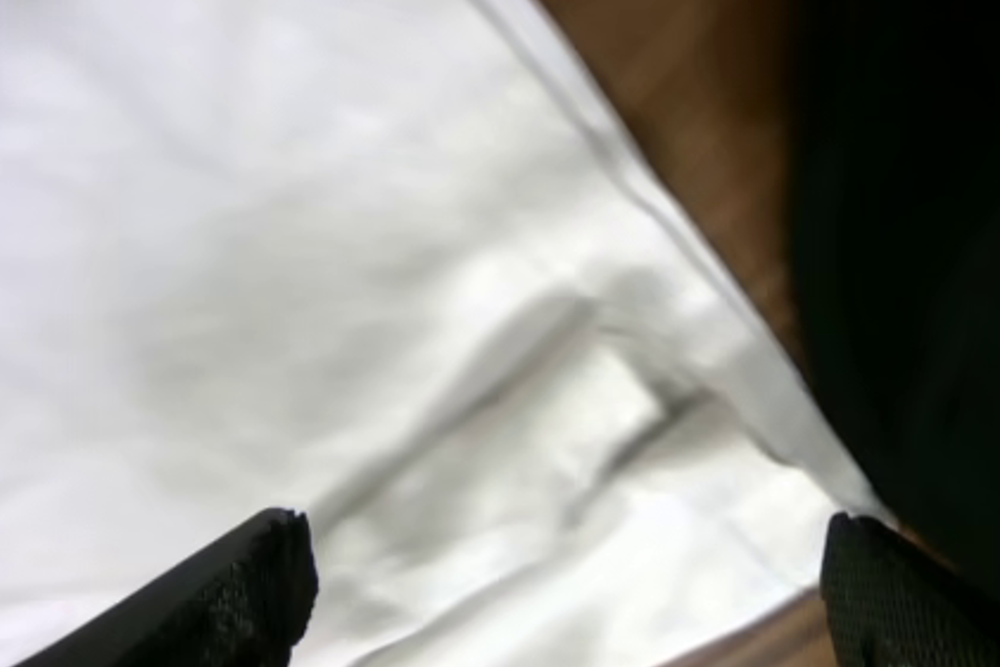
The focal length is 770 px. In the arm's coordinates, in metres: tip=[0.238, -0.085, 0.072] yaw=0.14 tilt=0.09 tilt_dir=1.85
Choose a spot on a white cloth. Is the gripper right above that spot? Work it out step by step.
White cloth: at (250, 267)
Where the gripper would land: (574, 296)
Offset right in the picture ≈ -0.073 m
Offset up in the picture ≈ 0.006 m
Picture right, in the arm's axes = (cos(yaw), sin(yaw)) = (cos(0.14), sin(0.14)) = (0.990, 0.140)
Picture up, in the arm's axes = (-sin(yaw), cos(yaw)) = (-0.140, 0.990)
Move = offset right * picture right + offset up * picture up = -0.073 * (0.990, 0.140) + 0.006 * (-0.140, 0.990) = (-0.073, -0.004) m
Target = tip + move = (0.238, -0.085) + (-0.073, -0.004) = (0.165, -0.089) m
Length of the move = sqrt((-0.073)^2 + (-0.004)^2) = 0.073 m
Lined up (within 0.02 m)? 0.073 >= 0.02, so no
